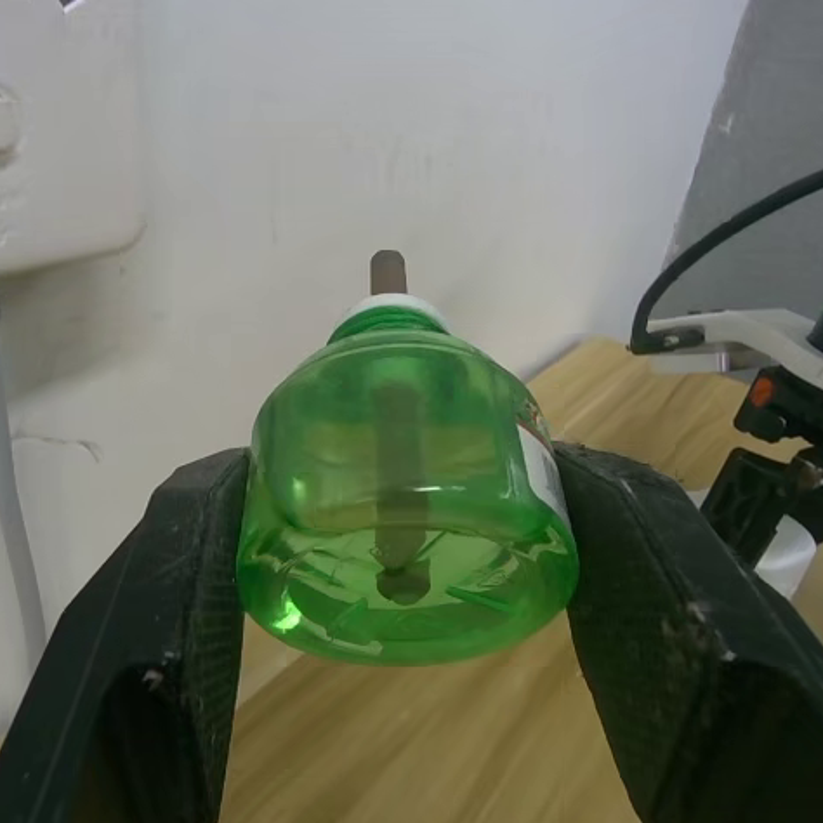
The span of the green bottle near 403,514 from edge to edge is 39 millimetres.
